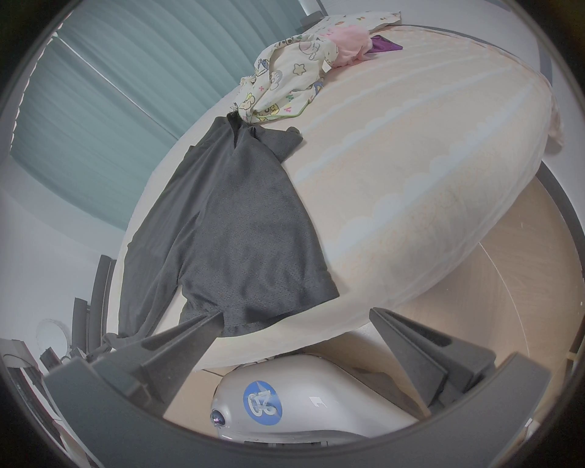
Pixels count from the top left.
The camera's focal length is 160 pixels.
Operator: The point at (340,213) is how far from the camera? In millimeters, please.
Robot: 111mm.
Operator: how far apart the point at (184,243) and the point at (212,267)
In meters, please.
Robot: 0.072m.
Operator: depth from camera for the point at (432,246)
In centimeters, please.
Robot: 9.0cm.
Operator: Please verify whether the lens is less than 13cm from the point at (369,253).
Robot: Yes.
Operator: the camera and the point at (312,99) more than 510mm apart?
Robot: No.
